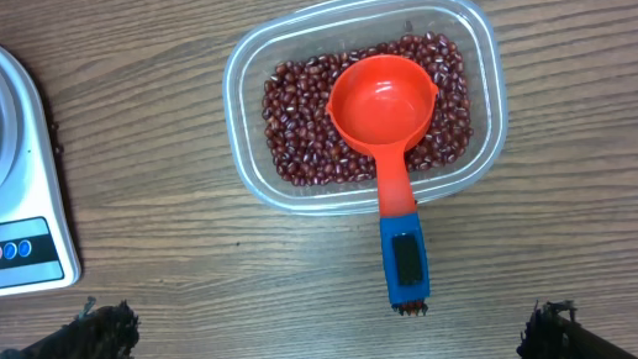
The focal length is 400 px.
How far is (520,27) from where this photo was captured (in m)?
0.275

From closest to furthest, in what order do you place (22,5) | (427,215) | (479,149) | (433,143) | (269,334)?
(479,149), (433,143), (427,215), (269,334), (22,5)

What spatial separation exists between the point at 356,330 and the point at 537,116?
20.8 cm

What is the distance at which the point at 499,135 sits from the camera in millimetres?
214

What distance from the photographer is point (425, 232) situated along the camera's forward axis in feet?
0.972

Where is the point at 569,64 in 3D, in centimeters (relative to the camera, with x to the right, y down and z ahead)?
(17.4, -8.0, 27.1)

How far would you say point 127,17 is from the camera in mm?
329

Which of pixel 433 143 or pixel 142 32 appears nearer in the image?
pixel 433 143

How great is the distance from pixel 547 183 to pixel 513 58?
3.60 inches

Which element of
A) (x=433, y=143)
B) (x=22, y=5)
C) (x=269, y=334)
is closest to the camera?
(x=433, y=143)

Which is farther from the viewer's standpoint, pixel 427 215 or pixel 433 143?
pixel 427 215

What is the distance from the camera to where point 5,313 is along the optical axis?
14.51 inches

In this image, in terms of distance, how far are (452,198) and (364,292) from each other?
98mm

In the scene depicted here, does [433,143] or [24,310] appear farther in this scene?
[24,310]

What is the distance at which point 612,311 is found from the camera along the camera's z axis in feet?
0.906

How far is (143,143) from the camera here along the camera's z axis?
0.333m

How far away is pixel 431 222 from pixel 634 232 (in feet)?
0.459

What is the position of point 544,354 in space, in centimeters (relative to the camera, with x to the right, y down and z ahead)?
(4.9, 3.8, 8.5)

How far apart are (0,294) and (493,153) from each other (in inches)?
16.09

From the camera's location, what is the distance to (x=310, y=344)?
1.045 ft

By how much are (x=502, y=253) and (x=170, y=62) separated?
29.5 centimetres

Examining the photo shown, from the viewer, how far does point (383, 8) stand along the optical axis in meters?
0.222

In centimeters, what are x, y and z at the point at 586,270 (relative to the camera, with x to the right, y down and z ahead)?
(19.2, 6.5, 27.8)
